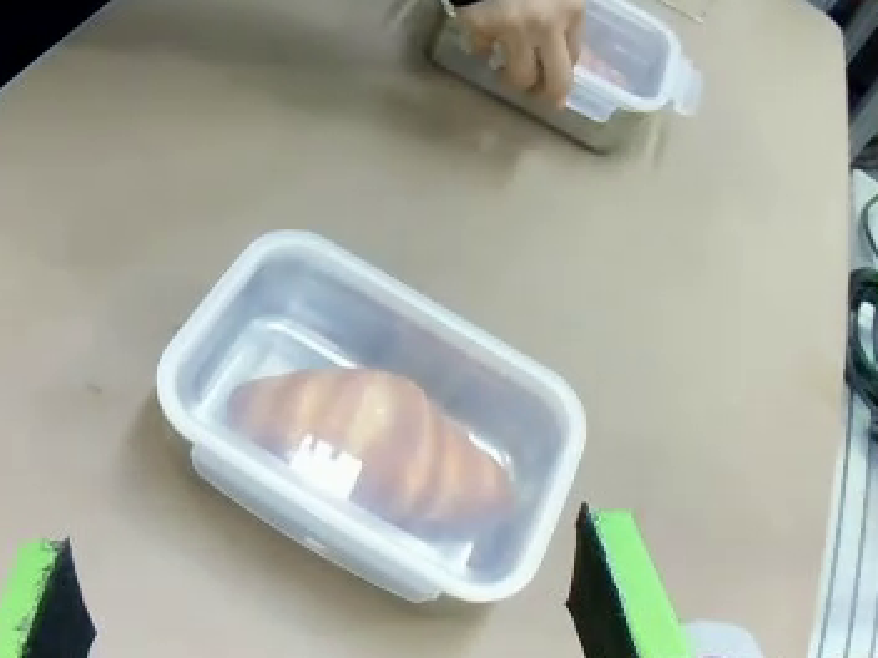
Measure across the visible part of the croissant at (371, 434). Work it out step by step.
True size: about 13.7 cm
Endpoints: (275, 376), (505, 515)
Size in pixels = sqrt((505 - 275)^2 + (515 - 376)^2) = 269 px
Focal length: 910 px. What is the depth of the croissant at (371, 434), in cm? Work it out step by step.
Distance from the camera = focal length * true size / size in pixels = 910 * 13.7 / 269 = 46.3 cm
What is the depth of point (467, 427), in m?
0.474
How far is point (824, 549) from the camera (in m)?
0.497
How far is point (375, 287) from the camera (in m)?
0.458
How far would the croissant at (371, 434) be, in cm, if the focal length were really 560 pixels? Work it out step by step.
Distance from the camera = focal length * true size / size in pixels = 560 * 13.7 / 269 = 28.5 cm
